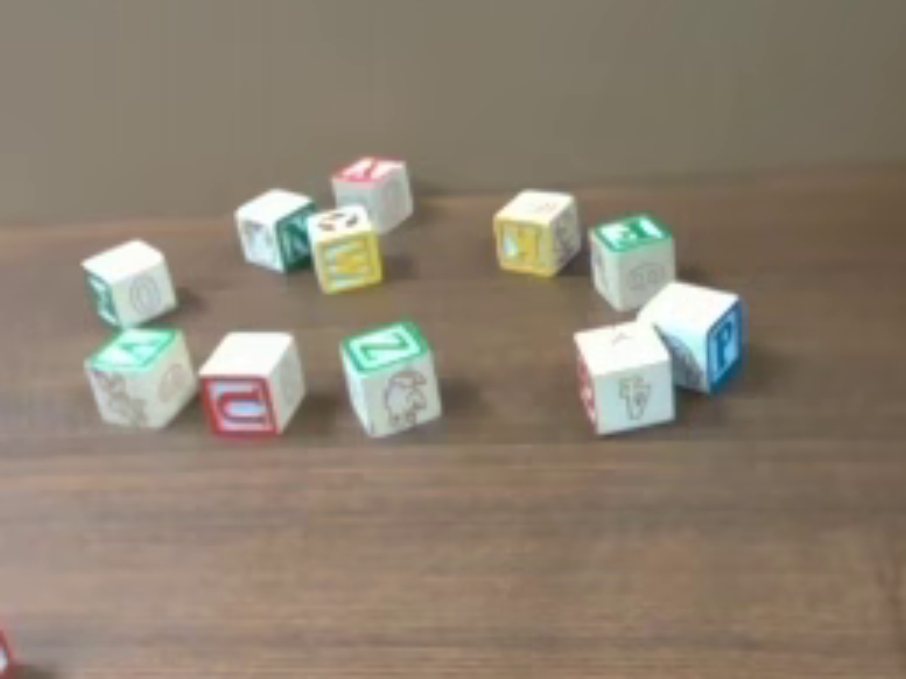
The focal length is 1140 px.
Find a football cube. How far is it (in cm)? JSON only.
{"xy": [690, 313], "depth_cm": 44.2}
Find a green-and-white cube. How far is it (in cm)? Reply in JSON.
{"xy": [386, 351], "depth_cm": 44.2}
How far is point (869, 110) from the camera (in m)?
0.61
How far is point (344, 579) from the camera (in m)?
0.37
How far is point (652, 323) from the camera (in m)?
0.44
